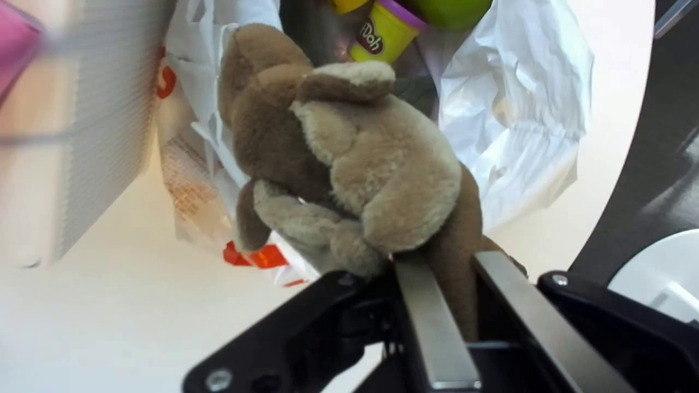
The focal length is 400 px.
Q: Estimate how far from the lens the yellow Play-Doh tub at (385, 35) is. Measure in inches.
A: Approximately 12.6 inches.
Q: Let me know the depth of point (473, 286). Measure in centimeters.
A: Approximately 12.4 centimeters.
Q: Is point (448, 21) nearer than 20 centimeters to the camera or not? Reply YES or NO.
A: NO.
